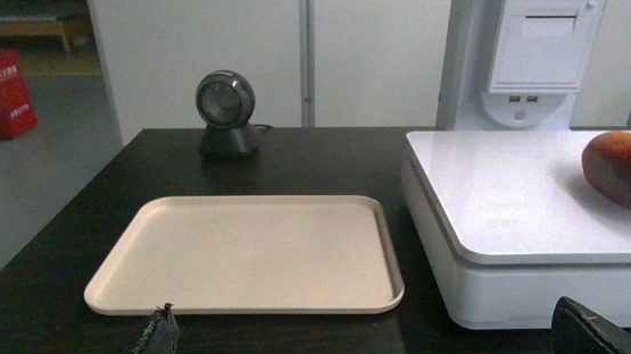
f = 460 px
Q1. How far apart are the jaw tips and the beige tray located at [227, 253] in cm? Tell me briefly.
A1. From the fingertips, the distance to the beige tray located at [227, 253] comes to 41.5 cm.

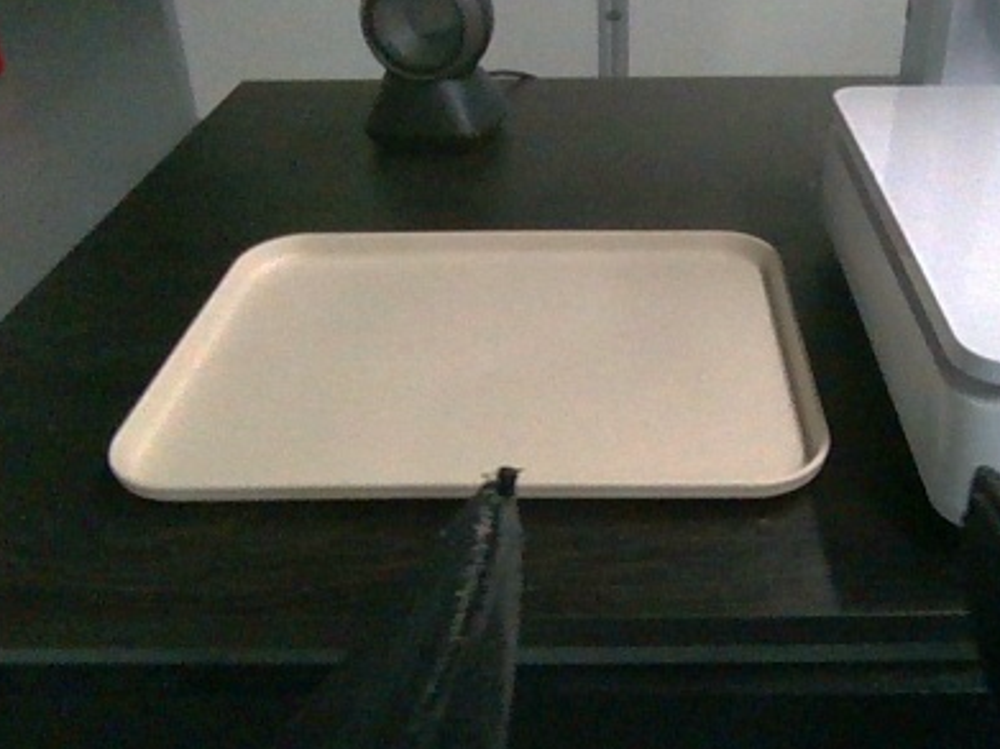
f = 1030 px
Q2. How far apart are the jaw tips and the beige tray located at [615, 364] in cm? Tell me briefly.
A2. From the fingertips, the distance to the beige tray located at [615, 364] comes to 39.6 cm.

